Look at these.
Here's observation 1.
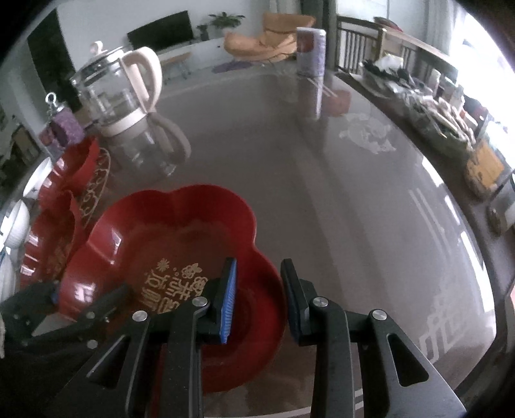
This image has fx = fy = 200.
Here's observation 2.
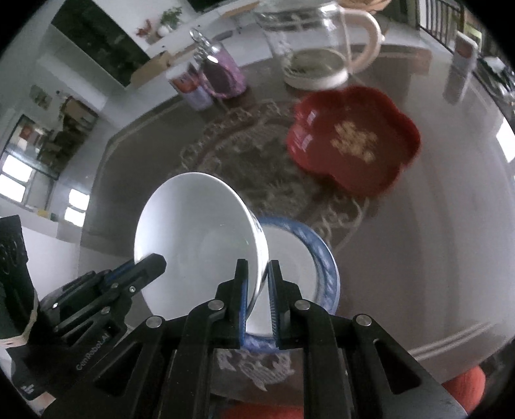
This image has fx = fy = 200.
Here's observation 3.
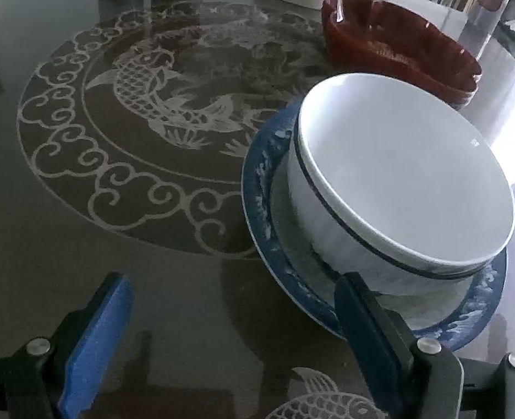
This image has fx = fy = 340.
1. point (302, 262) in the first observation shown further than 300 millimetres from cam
no
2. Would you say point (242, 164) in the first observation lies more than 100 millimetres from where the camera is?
yes
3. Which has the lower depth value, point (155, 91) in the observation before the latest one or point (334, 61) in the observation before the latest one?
point (334, 61) in the observation before the latest one
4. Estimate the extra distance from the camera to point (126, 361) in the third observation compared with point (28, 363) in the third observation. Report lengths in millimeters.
roughly 75 millimetres
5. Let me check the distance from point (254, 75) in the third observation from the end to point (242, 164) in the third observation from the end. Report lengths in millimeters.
roughly 314 millimetres
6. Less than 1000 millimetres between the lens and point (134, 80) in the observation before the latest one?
no
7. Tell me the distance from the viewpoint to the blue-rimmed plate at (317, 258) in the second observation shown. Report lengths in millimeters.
roughly 198 millimetres
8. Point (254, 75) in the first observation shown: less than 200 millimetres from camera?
no
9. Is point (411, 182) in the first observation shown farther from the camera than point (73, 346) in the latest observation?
yes
